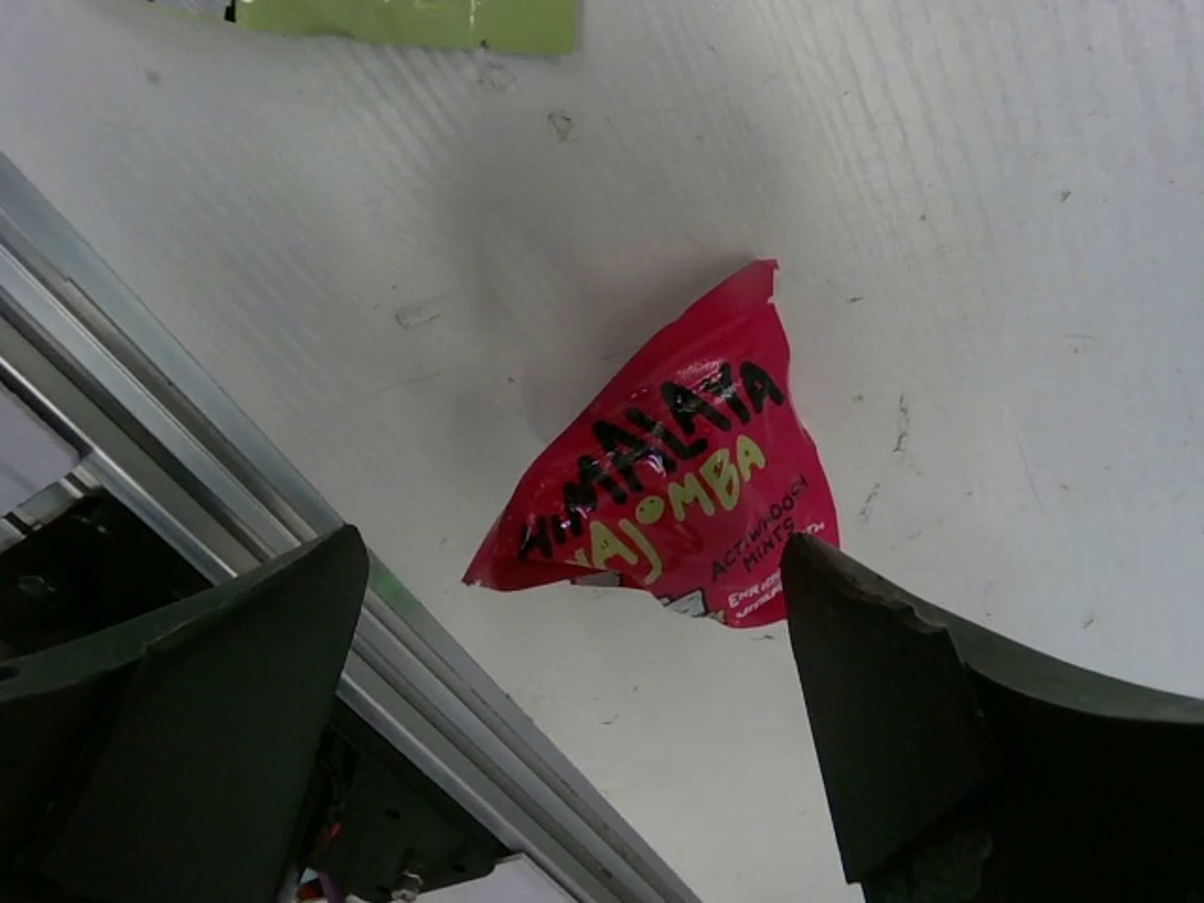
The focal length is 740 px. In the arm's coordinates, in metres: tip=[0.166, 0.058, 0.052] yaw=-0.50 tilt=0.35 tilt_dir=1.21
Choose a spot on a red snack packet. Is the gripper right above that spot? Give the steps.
Red snack packet: at (680, 484)
Going straight down, the gripper lands at: (574, 522)
Gap right in the picture: about 0.022 m
Gap up in the picture: about 0.008 m
Picture right, in the arm's axes = (cos(yaw), sin(yaw)) = (cos(-0.50), sin(-0.50)) = (0.878, -0.479)
Picture up, in the arm's axes = (-sin(yaw), cos(yaw)) = (0.479, 0.878)
Move = gap right * picture right + gap up * picture up = 0.022 * (0.878, -0.479) + 0.008 * (0.479, 0.878) = (0.023, -0.004) m
Target = tip + move = (0.166, 0.058) + (0.023, -0.004) = (0.189, 0.054) m
Distance to move = sqrt(0.023^2 + (-0.004)^2) = 0.023 m
Lined up (within 0.02 m)? 0.023 >= 0.02, so no
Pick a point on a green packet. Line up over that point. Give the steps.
Green packet: at (523, 32)
Going straight down, the gripper lands at: (574, 522)
Gap right in the picture: about -0.010 m
Gap up in the picture: about 0.090 m
Picture right, in the arm's axes = (cos(yaw), sin(yaw)) = (cos(-0.50), sin(-0.50)) = (0.878, -0.479)
Picture up, in the arm's axes = (-sin(yaw), cos(yaw)) = (0.479, 0.878)
Move = gap right * picture right + gap up * picture up = -0.010 * (0.878, -0.479) + 0.090 * (0.479, 0.878) = (0.034, 0.084) m
Target = tip + move = (0.166, 0.058) + (0.034, 0.084) = (0.200, 0.142) m
Distance to move = sqrt(0.034^2 + 0.084^2) = 0.091 m
Lined up before the move (within 0.02 m)? 0.091 >= 0.02, so no
